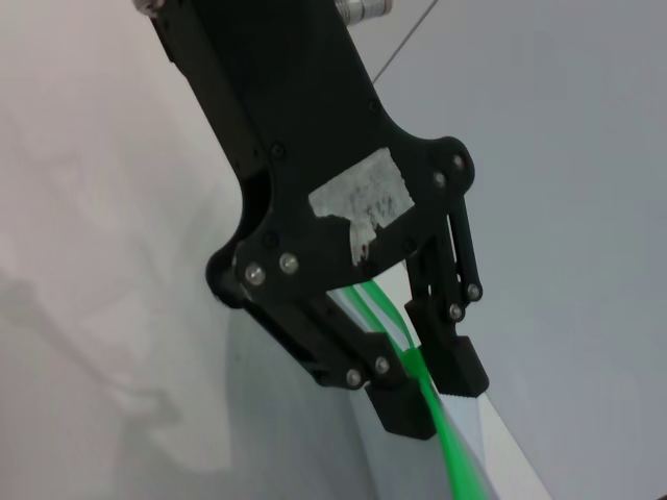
[INFO] point (110,42) distance from lens (inches): 18.8
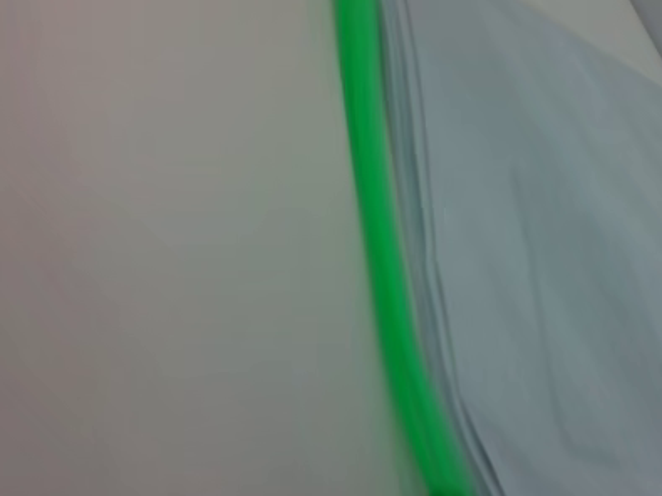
[INFO] the zipper located at (384,237) distance from lens (inches): 10.3
